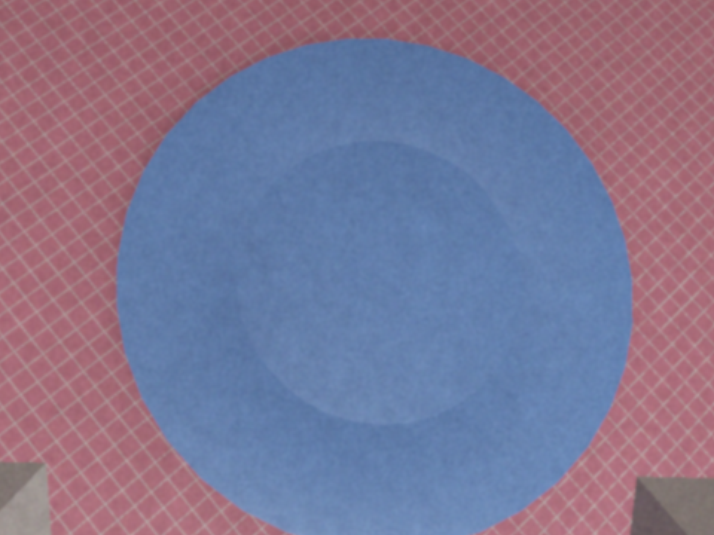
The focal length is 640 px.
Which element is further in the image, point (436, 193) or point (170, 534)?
point (436, 193)

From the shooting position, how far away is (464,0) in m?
0.36

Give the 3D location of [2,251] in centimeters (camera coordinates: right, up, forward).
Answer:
(-16.8, 0.7, 29.9)

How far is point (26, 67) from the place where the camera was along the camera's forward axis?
32.1 centimetres

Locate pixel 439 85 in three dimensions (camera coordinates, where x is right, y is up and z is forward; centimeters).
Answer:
(4.4, 9.6, 33.5)

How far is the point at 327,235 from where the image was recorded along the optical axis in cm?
31.7

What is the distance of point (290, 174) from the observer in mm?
322

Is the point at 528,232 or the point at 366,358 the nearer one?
the point at 366,358

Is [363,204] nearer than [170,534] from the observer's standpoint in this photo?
No

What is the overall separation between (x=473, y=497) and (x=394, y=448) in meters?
0.04

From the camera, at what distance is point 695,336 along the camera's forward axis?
0.34 meters

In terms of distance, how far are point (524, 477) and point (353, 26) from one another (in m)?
0.25

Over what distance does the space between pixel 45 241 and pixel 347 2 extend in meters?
0.20

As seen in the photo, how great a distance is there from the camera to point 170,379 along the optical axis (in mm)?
283

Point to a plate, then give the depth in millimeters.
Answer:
[374, 294], 314 millimeters

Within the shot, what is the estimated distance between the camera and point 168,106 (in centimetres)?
32.6

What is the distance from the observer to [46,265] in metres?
0.30

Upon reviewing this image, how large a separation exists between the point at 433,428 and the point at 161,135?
0.20 m
